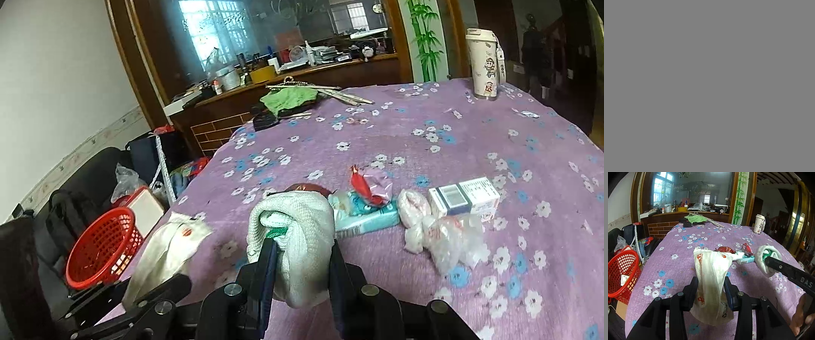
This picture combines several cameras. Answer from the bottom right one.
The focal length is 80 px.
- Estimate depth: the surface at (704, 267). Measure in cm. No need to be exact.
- Maybe 11 centimeters.
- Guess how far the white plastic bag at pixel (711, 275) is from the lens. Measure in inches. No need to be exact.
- 4 inches.
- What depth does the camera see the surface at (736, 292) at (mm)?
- I'd estimate 81 millimeters.
